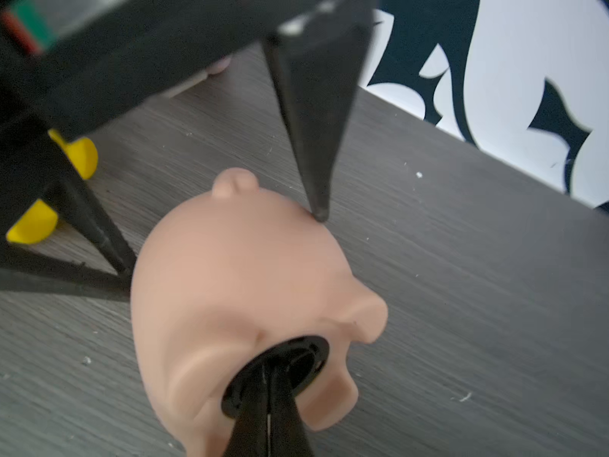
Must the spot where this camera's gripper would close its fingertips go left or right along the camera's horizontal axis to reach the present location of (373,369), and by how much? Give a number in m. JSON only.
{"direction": "right", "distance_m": 0.059}

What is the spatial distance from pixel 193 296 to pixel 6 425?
0.493ft

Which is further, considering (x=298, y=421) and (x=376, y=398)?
(x=376, y=398)

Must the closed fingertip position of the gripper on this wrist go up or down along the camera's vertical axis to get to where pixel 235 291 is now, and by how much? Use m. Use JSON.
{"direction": "up", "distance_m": 0.032}

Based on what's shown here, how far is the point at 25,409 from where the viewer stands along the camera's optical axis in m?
0.12

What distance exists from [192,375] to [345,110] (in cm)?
7.8

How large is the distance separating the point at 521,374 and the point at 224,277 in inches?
10.61

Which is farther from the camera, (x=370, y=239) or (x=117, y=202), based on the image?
(x=370, y=239)

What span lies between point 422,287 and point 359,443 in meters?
0.13

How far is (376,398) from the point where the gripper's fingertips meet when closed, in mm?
122

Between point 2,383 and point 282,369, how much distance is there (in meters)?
0.17

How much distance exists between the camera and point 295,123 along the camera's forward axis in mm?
64

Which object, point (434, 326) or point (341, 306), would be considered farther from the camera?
point (434, 326)

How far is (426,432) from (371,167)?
0.23 meters

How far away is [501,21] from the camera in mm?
324

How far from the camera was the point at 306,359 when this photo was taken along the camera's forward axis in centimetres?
9.6

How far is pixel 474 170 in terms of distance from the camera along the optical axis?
13.97 inches

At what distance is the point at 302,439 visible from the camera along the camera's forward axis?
62 millimetres

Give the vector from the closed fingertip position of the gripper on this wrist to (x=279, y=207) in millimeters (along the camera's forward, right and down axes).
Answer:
(13, -2, -59)

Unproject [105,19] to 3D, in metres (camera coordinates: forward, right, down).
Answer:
(0.039, -0.032, -0.032)

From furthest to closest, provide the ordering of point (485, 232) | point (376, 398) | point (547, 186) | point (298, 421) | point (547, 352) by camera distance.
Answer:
point (547, 186) > point (485, 232) > point (547, 352) > point (376, 398) > point (298, 421)

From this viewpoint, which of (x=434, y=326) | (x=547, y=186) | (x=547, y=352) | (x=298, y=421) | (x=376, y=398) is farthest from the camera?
(x=547, y=186)

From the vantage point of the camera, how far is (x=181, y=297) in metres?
0.08

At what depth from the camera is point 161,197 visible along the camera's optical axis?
20.5 cm

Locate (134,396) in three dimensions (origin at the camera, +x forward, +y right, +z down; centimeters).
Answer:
(14.2, -10.1, 9.3)

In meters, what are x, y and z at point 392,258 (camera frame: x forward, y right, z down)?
(0.247, 0.080, 0.026)

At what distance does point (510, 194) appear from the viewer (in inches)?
13.84
